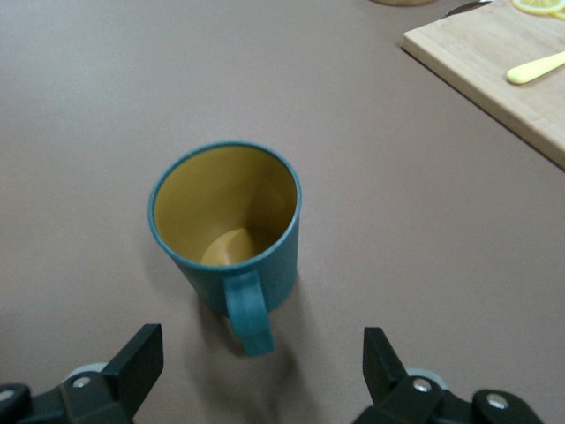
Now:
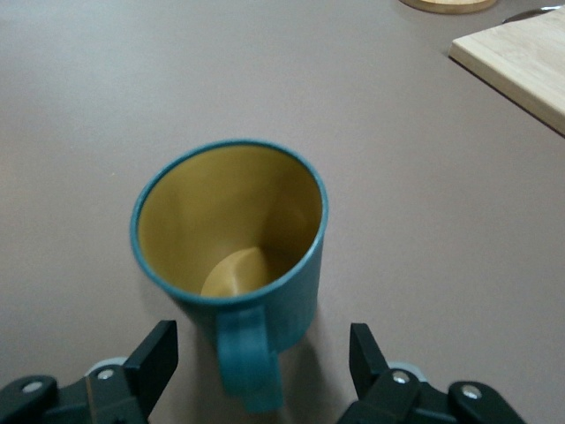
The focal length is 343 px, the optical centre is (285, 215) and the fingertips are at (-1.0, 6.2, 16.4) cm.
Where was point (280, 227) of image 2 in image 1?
[262, 210]
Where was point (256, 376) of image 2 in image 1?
[258, 323]
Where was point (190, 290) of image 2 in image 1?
[195, 261]
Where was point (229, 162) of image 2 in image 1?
[221, 159]
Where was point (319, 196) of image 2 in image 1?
[294, 185]
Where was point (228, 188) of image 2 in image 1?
[219, 180]
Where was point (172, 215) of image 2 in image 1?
[177, 204]
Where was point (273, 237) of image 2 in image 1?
[257, 218]
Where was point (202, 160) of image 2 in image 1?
[199, 159]
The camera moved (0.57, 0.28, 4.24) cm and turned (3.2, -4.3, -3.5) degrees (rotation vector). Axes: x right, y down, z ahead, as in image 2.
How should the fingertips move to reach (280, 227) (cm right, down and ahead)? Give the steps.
In image 1: (262, 210)
Lens distortion: small
Corrected for the turn = (262, 210) rotated by (-3.2, 4.3, 3.5) degrees = (288, 229)
Parallax in x = 288 - 280 = 8 px, too small to triangulate
Depth: about 21.3 cm
Right of the camera = (x - centre x) * depth / focal length = (280 - 285) * 21.3 / 343 = -0.3 cm
Down from the camera = (y - centre y) * depth / focal length = (227 - 215) * 21.3 / 343 = 0.7 cm
From the fingertips = (right, down, depth) - fingertips = (-0.3, 0.7, 21.3) - (-1.0, 6.2, 16.4) = (0.7, -5.5, 4.9) cm
Between the fingers? no
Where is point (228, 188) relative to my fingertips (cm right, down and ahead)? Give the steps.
In image 1: (219, 180)
Lens distortion: small, but the shift is too small to rely on once the turn is undone
Depth: about 18.5 cm
Right of the camera = (x - centre x) * depth / focal length = (228 - 285) * 18.5 / 343 = -3.1 cm
Down from the camera = (y - centre y) * depth / focal length = (188 - 215) * 18.5 / 343 = -1.5 cm
From the fingertips = (right, down, depth) - fingertips = (-3.1, -1.5, 18.5) - (-1.0, 6.2, 16.4) = (-2.1, -7.7, 2.1) cm
Between the fingers? no
